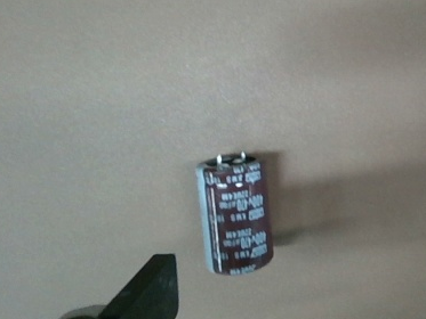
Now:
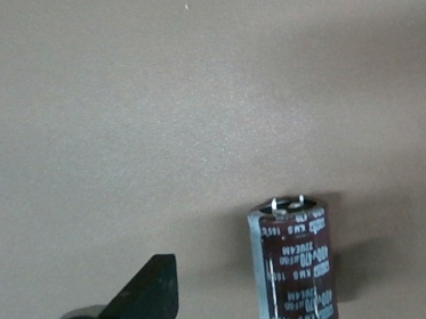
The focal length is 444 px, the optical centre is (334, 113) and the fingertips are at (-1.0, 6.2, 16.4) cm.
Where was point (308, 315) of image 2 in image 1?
[243, 251]
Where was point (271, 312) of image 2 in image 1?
[213, 248]
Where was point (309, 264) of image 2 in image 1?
[244, 209]
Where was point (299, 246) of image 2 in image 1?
[236, 193]
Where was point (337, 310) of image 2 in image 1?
[272, 249]
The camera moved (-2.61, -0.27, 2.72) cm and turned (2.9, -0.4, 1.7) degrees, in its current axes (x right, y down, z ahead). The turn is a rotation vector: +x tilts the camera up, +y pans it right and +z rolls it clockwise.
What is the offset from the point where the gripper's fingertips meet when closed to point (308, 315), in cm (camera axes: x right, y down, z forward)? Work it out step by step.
Match in image 1: (243, 251)
Lens distortion: small
Without the rotation = (243, 251) rotated by (-2.9, 0.4, -1.7) degrees = (249, 279)
Parallax in x = 249 − 308 = -59 px
Pixels from centre = 249 − 334 = -85 px
Depth = (focal length × move right − pixels from centre × move ahead) ÷ parallax = (444 × (-2.61) − (-85) × 2.72) ÷ (-59) = (-1158.84 − (-231.2)) ÷ (-59) = -927.64 ÷ (-59) = 15.7 cm
Right of the camera = (x − centre x) × depth ÷ focal length = (308 − 334) × 15.7 ÷ 444 = -0.9 cm
Down from the camera = (y − centre y) × depth ÷ focal length = (315 − 113) × 15.7 ÷ 444 = 7.1 cm
From the fingertips = (right, down, depth) − fingertips = (-0.9, 7.1, 15.7) − (-1.0, 6.2, 16.4) = (0.1, 0.9, -0.7) cm
Between the fingers? yes
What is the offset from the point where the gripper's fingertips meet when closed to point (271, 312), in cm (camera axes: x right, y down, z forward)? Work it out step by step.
Match in image 1: (213, 248)
Lens distortion: small
Without the rotation = (213, 248) rotated by (-2.9, 0.4, -1.7) degrees = (219, 276)
Parallax in x = 219 − 271 = -52 px
Pixels from centre = 219 − 334 = -115 px
Depth = (focal length × move right − pixels from centre × move ahead) ÷ parallax = (444 × (-2.61) − (-115) × 2.72) ÷ (-52) = (-1158.84 − (-312.8)) ÷ (-52) = -846.04 ÷ (-52) = 16.3 cm
Right of the camera = (x − centre x) × depth ÷ focal length = (271 − 334) × 16.3 ÷ 444 = -2.3 cm
Down from the camera = (y − centre y) × depth ÷ focal length = (312 − 113) × 16.3 ÷ 444 = 7.3 cm
From the fingertips = (right, down, depth) − fingertips = (-2.3, 7.3, 16.3) − (-1.0, 6.2, 16.4) = (-1.3, 1.1, -0.1) cm
Between the fingers? maybe
